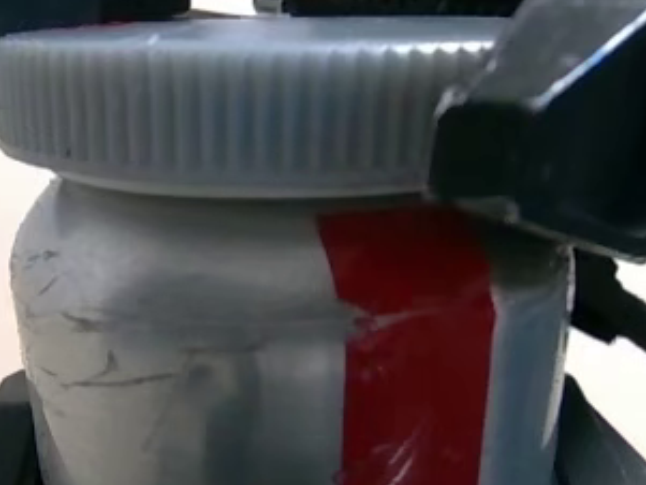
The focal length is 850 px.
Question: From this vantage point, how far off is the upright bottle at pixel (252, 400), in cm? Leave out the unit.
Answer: 7.0

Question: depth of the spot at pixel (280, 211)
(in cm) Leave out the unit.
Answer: 7.1

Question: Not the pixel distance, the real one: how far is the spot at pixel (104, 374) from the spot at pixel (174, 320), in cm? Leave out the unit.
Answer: 0.9

